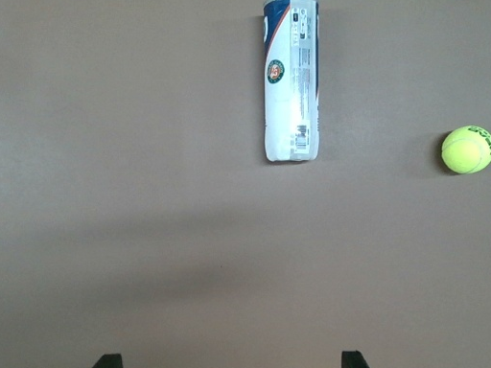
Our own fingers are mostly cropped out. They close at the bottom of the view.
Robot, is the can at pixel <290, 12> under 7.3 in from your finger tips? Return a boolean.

false

